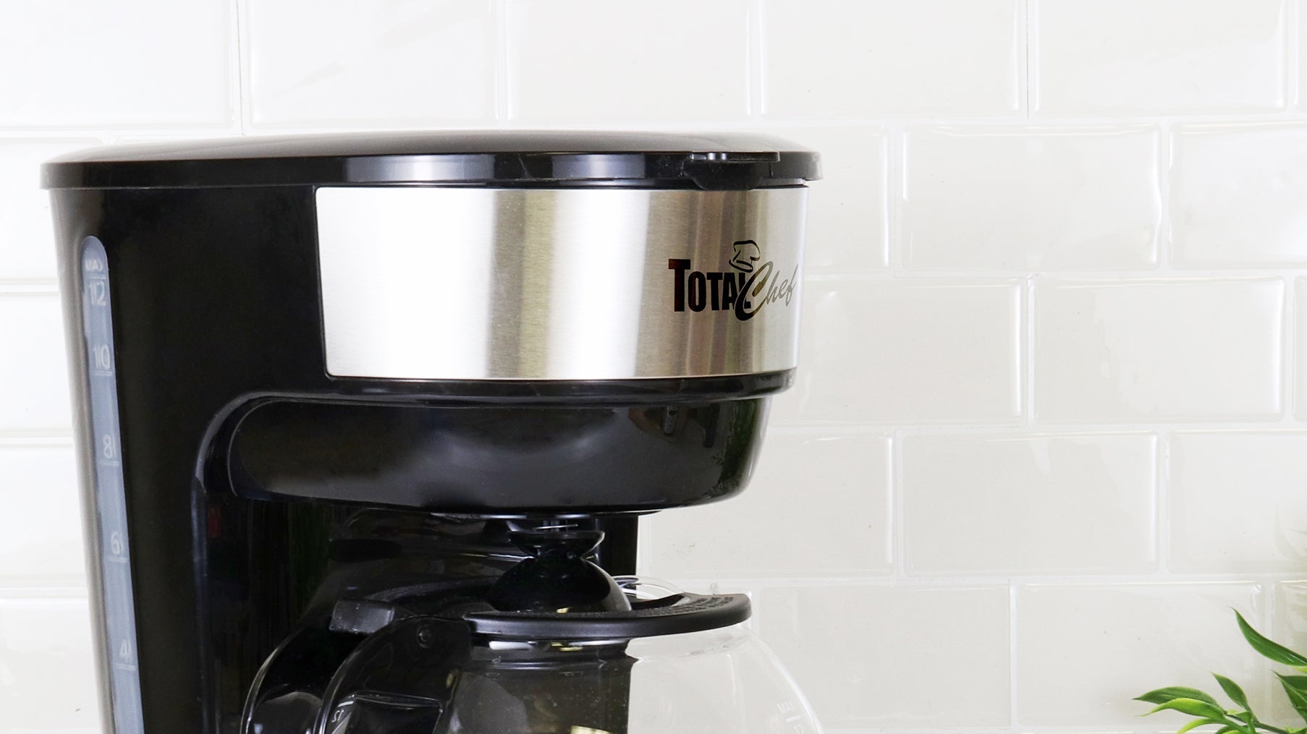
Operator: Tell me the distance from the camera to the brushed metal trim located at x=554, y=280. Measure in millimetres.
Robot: 756
